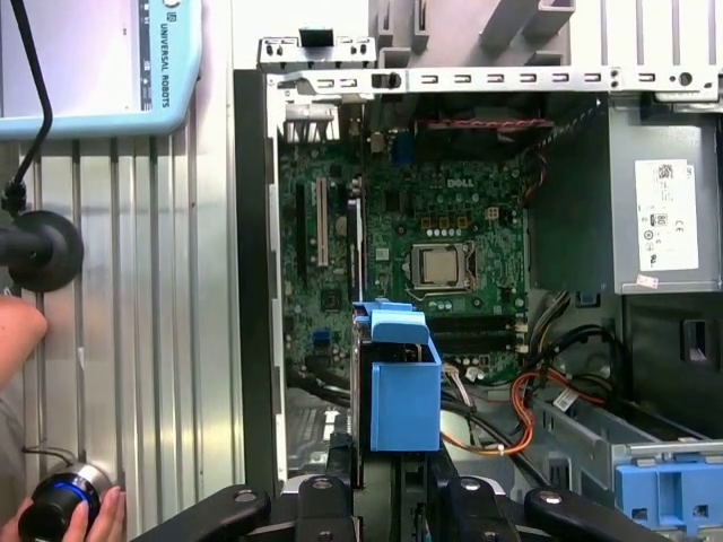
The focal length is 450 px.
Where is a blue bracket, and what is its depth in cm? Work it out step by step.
Pixel: (404, 386)
Edges: (372, 379), (440, 371)
Apparent span = √((440 − 372)² + (379 − 371)²) = 68 px
Physical span ≈ 1.9 cm
Depth = focal length × physical span / apparent span = 450 × 1.9 / 68 = 12.6 cm
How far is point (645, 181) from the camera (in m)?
0.312
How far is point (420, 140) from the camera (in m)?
0.339
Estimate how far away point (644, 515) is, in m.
0.299
